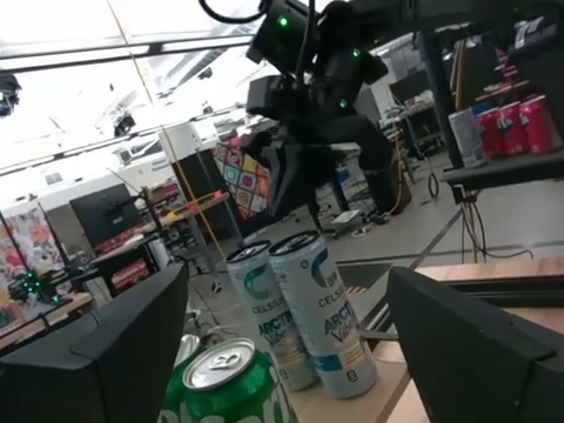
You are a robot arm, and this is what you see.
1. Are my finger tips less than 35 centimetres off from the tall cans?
yes
